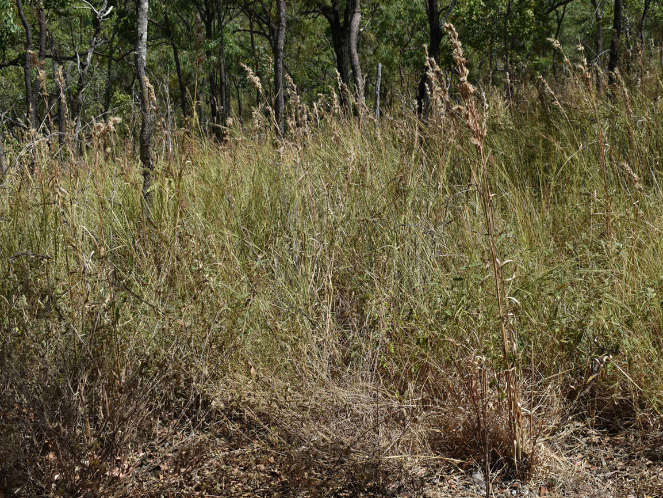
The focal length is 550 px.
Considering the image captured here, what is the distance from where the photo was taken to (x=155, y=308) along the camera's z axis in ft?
7.76

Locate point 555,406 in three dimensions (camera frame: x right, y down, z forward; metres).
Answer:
(0.90, 0.63, 2.22)

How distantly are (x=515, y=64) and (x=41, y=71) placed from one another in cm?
2070

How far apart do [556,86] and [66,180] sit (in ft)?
12.2

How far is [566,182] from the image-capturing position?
368cm

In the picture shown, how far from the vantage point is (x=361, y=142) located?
4.65 metres

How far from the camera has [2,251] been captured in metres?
2.81

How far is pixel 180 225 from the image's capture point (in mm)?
2893

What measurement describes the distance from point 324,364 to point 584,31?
2966 cm

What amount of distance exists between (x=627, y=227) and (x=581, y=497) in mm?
1613

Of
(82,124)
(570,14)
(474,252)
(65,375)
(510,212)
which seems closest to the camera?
(65,375)

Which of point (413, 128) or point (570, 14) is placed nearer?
point (413, 128)

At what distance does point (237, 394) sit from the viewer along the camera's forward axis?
2353mm

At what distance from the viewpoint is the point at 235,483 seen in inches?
81.7

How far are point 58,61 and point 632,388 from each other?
15.5 meters

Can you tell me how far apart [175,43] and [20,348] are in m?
17.2

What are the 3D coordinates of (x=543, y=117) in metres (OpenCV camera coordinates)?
(1.76, -1.09, 4.56)

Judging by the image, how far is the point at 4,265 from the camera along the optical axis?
105 inches

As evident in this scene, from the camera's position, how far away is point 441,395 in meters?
2.28

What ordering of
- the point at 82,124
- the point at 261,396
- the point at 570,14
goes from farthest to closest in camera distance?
the point at 570,14, the point at 82,124, the point at 261,396

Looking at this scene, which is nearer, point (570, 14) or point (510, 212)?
point (510, 212)

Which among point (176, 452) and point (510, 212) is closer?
point (176, 452)

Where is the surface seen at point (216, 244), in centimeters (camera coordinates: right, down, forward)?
(-64, -3, 306)
